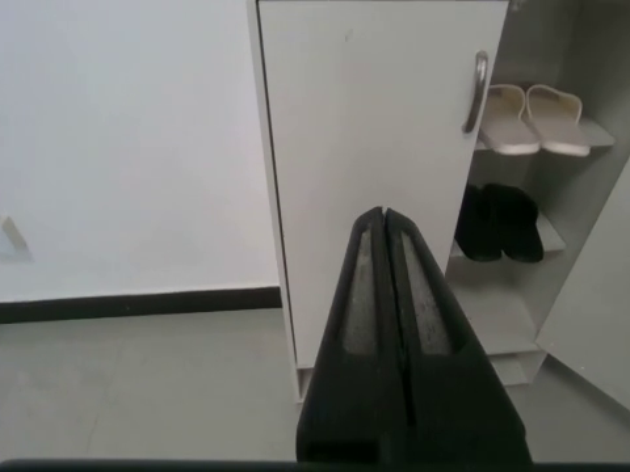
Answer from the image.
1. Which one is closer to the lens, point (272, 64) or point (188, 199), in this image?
Point (272, 64), I think.
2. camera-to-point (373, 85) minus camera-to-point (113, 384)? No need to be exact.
Just about -52 cm.
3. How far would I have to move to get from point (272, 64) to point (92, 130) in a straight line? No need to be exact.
Best guess: 49 cm.
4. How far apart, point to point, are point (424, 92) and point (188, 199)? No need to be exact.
Looks like 57 cm.
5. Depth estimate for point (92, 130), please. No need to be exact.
78 cm.
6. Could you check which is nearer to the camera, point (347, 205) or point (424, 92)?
Point (424, 92) is nearer the lens.
